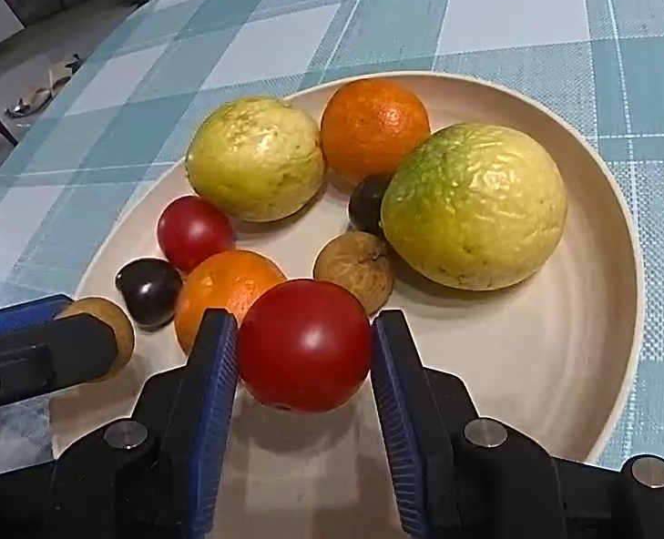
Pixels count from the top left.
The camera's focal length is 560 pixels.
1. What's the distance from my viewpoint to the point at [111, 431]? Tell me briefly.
The depth is 8.1 cm.
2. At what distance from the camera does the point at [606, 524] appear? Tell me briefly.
It's about 7.1 cm away.
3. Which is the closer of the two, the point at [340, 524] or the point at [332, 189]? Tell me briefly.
Closer: the point at [340, 524]
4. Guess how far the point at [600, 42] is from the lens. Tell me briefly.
Looks like 21.6 cm.
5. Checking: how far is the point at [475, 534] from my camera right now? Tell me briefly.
Close to 7.1 cm.
